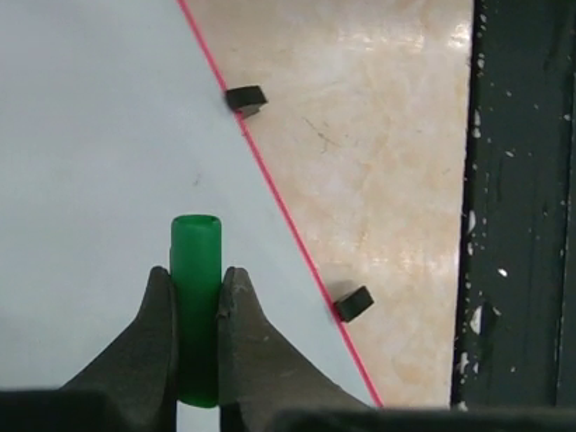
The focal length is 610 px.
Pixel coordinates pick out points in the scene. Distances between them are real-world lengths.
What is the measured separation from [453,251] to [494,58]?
131 millimetres

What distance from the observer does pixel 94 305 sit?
23.7cm

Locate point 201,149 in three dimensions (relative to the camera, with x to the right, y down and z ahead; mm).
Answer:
(-49, -37, 332)

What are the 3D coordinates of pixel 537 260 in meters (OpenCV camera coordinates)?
(0.162, 0.029, 0.423)

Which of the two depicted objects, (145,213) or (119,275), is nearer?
(119,275)

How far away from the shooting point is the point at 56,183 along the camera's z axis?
0.787ft

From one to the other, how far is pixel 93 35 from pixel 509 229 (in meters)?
0.292

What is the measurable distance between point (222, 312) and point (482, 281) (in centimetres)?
33.8

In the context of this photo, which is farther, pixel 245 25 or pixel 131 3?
pixel 245 25

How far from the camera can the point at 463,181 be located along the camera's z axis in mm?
423

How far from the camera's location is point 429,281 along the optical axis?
1.375 feet

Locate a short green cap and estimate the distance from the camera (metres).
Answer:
[195, 240], 0.127 metres

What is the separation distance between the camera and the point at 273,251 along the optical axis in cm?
35.6

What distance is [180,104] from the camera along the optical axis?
328 millimetres

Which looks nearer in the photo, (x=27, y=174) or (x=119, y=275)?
(x=27, y=174)

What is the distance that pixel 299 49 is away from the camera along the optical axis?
1.331 feet

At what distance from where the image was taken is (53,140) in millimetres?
245

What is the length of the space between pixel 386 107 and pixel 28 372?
29.0cm
